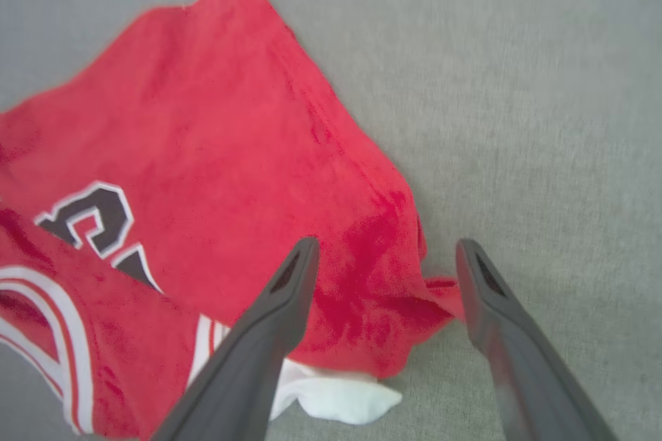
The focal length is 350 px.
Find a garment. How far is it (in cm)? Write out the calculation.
Location: (214, 145)
Edge pixels: (14, 349), (379, 150)
Apparent size = √((379 - 14)² + (349 - 150)²) = 416 px
Physical size ≈ 25.8 cm
Distance = focal length · physical size / apparent size = 350 · 25.8 / 416 = 21.7 cm
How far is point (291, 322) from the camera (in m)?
0.081
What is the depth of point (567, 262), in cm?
18.1
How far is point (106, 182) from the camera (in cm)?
21.4
